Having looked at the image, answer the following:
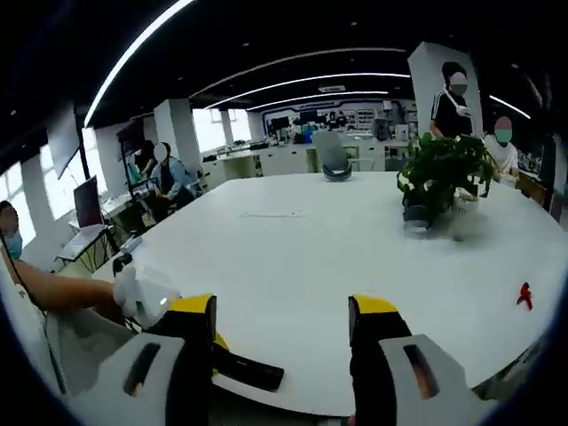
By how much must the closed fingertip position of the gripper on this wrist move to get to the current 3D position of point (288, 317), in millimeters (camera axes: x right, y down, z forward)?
(0, 136, 181)

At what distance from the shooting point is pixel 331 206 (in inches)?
28.03

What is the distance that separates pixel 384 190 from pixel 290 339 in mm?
763

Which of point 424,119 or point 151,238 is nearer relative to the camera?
point 151,238

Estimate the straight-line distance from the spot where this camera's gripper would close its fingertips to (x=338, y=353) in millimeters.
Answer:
204

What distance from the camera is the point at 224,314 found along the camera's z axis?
32.6 centimetres

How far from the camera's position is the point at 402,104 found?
146.68 inches

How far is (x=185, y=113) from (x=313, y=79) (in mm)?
3502

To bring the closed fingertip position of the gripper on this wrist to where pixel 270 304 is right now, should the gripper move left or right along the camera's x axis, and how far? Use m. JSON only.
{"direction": "left", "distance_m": 0.037}

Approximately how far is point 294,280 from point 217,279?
190 mm

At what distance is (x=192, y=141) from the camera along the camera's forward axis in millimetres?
4144

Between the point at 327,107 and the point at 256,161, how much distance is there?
3167 mm

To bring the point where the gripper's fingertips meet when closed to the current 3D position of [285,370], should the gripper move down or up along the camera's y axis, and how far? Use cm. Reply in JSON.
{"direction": "down", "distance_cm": 18.2}

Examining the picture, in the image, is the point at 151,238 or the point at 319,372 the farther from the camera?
the point at 151,238

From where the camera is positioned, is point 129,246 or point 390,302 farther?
point 129,246

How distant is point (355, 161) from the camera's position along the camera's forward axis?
234.2cm

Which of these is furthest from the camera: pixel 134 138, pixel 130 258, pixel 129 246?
pixel 134 138

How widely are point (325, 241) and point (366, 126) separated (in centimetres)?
517.0

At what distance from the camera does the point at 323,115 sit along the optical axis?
15.302ft

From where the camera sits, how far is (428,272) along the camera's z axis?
0.321 m

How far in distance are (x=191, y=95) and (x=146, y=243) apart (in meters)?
4.782

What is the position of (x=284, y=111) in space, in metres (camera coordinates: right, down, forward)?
(0.046, -3.212, 5.275)

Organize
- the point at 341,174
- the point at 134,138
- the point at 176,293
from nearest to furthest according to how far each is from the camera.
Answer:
the point at 176,293 < the point at 341,174 < the point at 134,138

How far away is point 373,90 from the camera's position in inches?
158.47

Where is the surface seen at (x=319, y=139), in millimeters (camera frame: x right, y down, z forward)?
(340, -681, 1612)

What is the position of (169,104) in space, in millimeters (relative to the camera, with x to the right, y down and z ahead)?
(-2717, -2612, 3301)

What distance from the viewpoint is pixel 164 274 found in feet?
1.490
